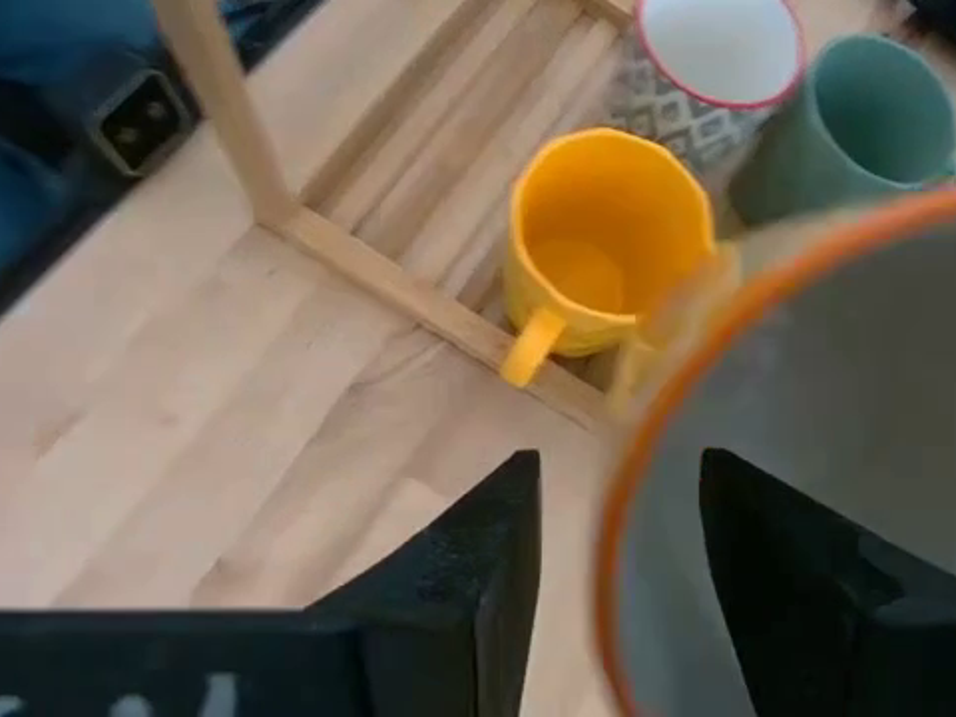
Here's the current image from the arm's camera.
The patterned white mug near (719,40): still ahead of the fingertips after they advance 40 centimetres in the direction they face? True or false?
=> False
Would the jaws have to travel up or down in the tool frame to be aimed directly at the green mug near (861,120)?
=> Up
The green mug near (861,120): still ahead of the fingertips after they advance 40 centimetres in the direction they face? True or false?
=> False
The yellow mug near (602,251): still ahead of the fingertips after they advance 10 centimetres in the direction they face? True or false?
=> True
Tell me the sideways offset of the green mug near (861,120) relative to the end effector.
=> Right: 0.160 metres
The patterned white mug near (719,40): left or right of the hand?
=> Right
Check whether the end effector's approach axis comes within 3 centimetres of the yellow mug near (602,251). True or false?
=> True
